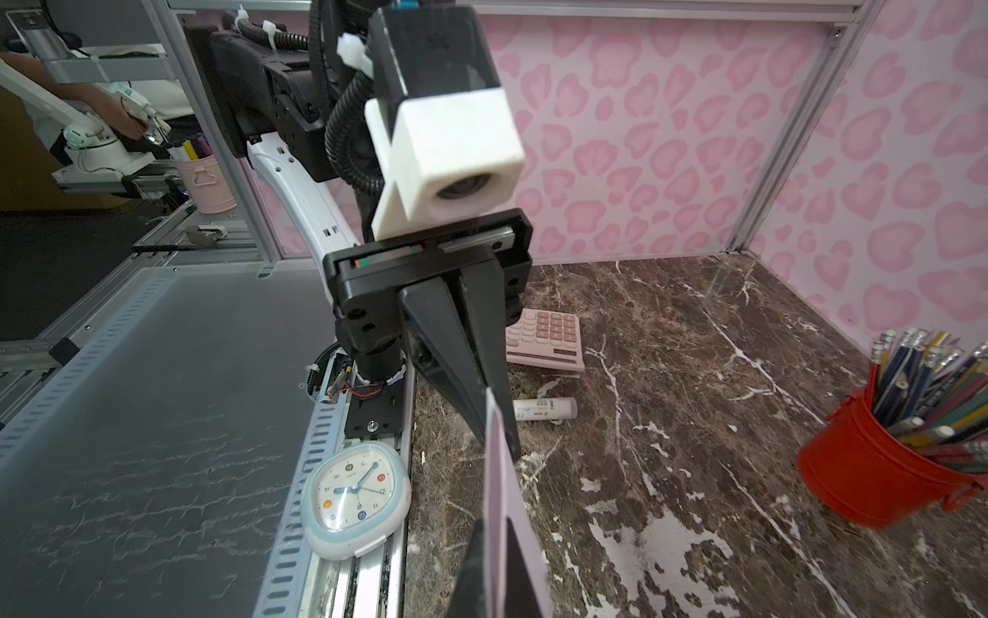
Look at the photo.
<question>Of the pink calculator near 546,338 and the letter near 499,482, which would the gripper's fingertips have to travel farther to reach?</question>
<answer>The pink calculator.</answer>
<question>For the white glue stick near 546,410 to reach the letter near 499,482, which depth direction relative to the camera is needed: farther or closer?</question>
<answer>Closer.</answer>
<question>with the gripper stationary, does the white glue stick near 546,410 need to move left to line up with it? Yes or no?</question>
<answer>Yes.</answer>
